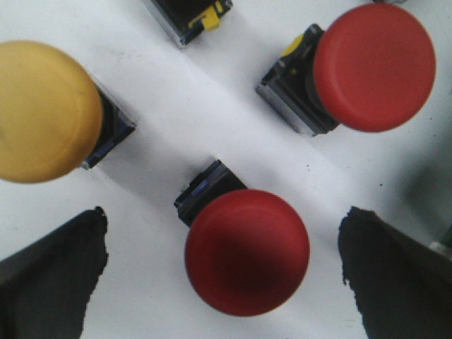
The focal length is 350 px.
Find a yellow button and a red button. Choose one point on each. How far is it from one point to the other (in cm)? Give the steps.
Yellow button: pixel (51, 105), depth: about 9.2 cm
Red button: pixel (374, 63), depth: about 10.3 cm
Offset across the image: about 9.1 cm
Depth offset = 10.3 - 9.2 = 1.1 cm
Total distance = sqrt(offset across the image^2 + depth offset^2) = sqrt(9.1^2 + 1.1^2) = 9.2 cm
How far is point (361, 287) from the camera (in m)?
0.097
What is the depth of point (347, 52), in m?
0.102
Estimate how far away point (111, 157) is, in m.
0.167
